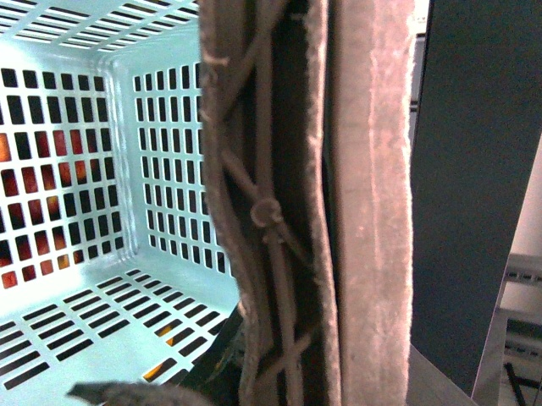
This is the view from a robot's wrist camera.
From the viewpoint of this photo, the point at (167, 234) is 344 mm away.
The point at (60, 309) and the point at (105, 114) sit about 179 mm from each other.
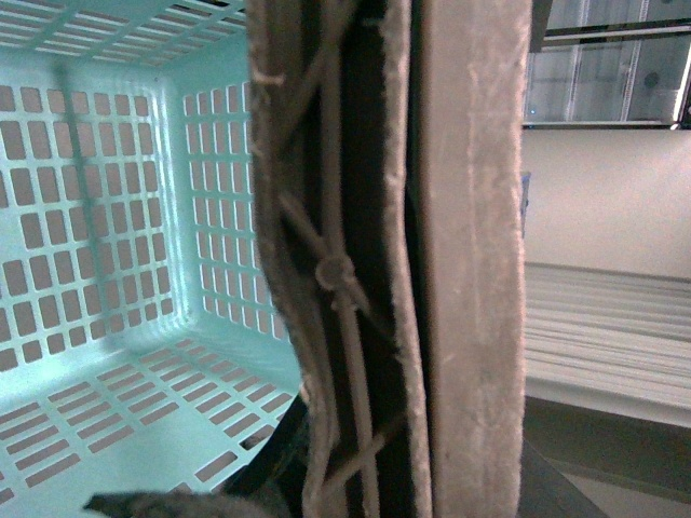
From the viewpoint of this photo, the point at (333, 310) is 78 mm away.
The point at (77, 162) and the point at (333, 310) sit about 281 mm from each other.
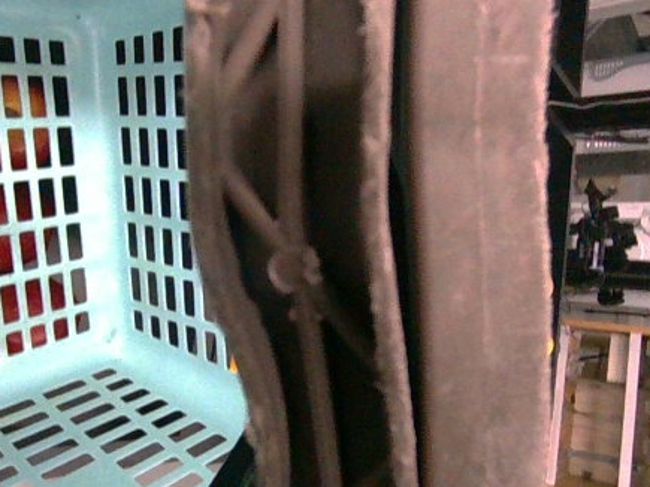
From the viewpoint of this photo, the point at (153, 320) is 346 mm away.
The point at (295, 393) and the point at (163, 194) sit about 254 mm from each other.
